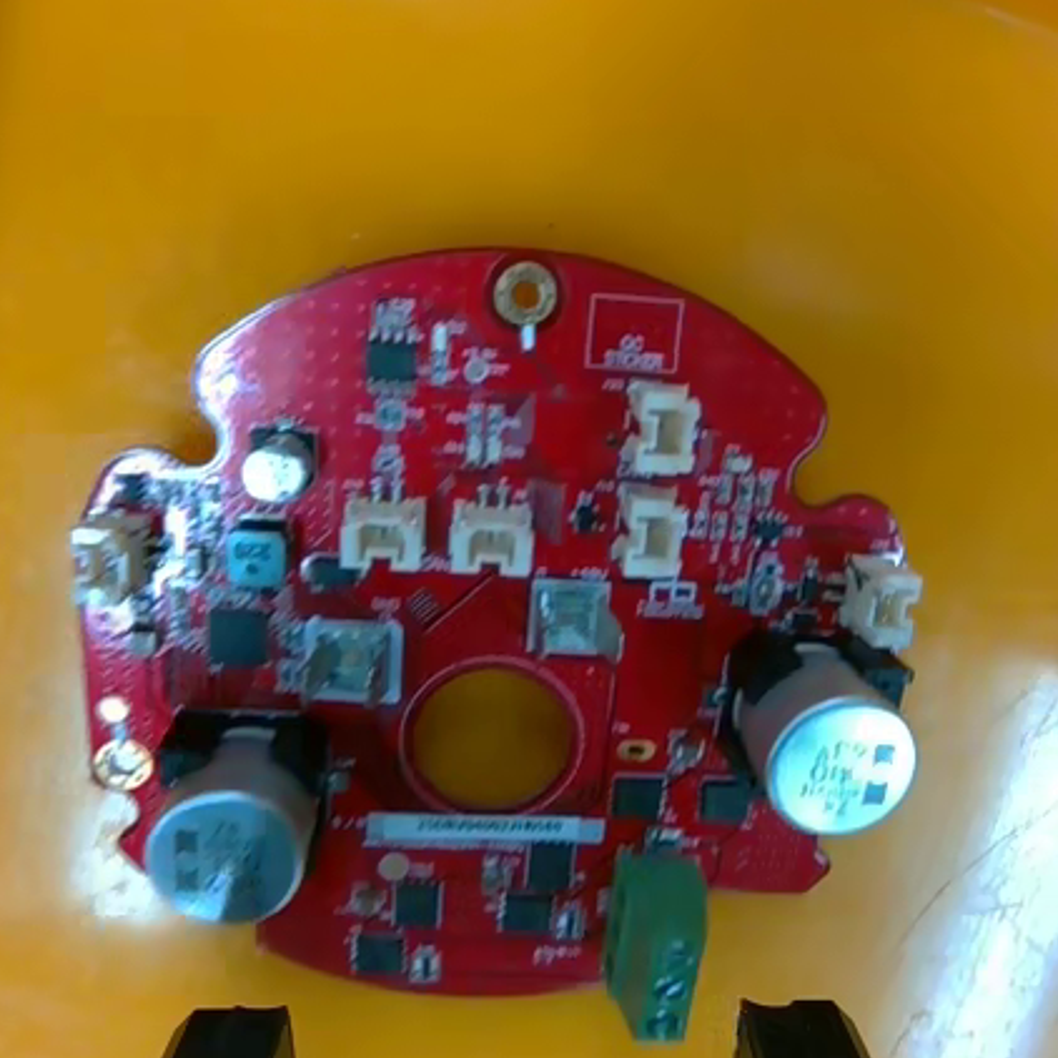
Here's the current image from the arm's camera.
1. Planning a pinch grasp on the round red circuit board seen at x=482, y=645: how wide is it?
Around 8.4 cm across.
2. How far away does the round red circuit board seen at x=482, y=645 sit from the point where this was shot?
About 11.0 cm.
